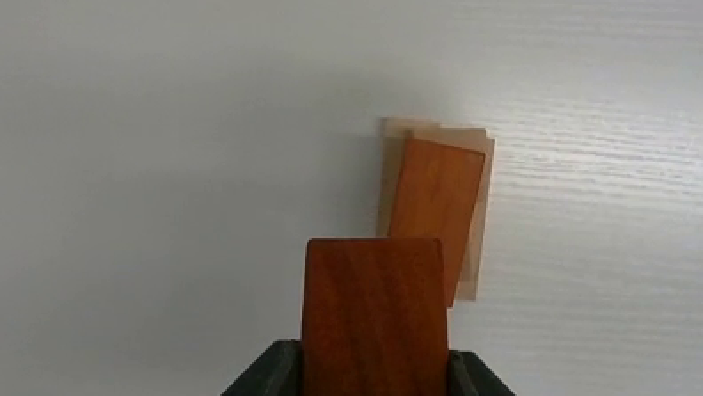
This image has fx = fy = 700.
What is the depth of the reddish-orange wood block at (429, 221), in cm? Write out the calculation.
Real span ≈ 2.9 cm
Edge pixels: (392, 214), (469, 229)
Span in pixels = √((469 − 392)² + (229 − 214)²) = 78 px
Depth = focal length × real span / span in pixels = 700 × 2.9 / 78 = 26.0 cm
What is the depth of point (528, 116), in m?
0.321
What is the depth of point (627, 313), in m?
0.332
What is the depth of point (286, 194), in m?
0.334
